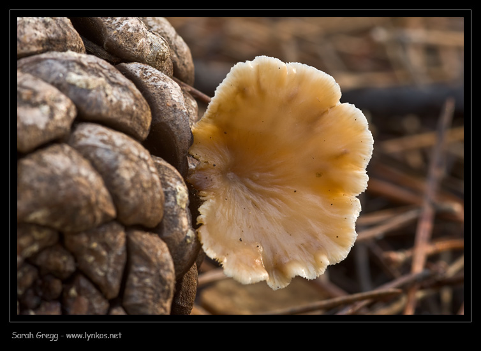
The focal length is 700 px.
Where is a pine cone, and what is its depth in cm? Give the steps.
Position in the image: (103, 167)
Opposite edges: (98, 20), (108, 313)
Span in pixels = √((108 − 98)² + (313 − 20)²) = 293 px
Actual span ≈ 4.4 cm
Distance = focal length × actual span ÷ span in pixels = 700 × 4.4 ÷ 293 = 10.5 cm
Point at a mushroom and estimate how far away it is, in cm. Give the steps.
Position in the image: (279, 172)
Opposite edges: (273, 289), (283, 64)
Span in pixels = √((283 − 273)² + (289 − 64)²) = 225 px
Actual span ≈ 4.0 cm
Distance = focal length × actual span ÷ span in pixels = 700 × 4.0 ÷ 225 = 12.4 cm
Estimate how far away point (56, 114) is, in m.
0.099
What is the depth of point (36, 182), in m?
0.097
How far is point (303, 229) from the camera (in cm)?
12.3
